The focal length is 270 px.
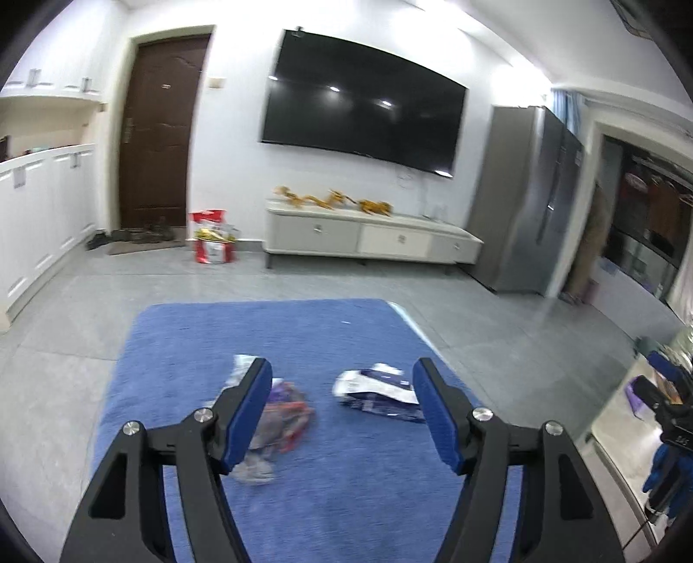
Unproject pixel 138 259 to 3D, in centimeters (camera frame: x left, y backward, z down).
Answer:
(154.5, -157.5, -24.6)

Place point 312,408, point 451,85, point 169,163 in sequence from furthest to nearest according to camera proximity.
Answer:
point 169,163 > point 451,85 > point 312,408

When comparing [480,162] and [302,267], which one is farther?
[480,162]

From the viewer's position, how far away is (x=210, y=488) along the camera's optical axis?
0.045m

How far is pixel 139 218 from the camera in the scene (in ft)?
6.751

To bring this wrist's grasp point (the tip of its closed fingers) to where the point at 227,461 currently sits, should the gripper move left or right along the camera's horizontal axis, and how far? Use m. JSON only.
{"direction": "left", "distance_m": 0.033}

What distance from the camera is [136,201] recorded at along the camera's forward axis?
6.470 feet

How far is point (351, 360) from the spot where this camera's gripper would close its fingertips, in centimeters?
32.7

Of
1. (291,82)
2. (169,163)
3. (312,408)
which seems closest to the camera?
(312,408)

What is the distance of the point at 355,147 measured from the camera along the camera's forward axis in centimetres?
171.5

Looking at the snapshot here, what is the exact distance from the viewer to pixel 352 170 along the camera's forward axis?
1.852 metres

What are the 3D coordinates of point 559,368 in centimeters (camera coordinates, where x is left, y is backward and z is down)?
(-139.5, -123.4, 49.1)

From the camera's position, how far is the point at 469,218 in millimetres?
2313

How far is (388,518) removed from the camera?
21.6 centimetres

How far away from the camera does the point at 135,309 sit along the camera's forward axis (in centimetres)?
112.0

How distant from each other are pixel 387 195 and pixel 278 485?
2091mm

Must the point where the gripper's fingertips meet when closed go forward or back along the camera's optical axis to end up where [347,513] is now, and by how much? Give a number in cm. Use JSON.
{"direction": "forward", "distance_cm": 8.8}

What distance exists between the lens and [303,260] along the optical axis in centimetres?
197.3

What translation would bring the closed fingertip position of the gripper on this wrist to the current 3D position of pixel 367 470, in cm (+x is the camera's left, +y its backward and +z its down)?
(-3.2, -14.3, 18.5)

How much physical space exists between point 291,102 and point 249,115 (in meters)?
0.305

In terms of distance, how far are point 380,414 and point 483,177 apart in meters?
2.486

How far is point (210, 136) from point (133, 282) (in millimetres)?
1117

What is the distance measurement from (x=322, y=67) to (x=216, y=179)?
1.098 m

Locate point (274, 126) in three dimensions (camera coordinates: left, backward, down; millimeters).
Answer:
(450, -1485, -1102)

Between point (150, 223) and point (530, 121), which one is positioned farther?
point (150, 223)

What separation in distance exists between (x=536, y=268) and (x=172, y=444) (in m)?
2.861

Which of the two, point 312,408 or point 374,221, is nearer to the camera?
point 312,408
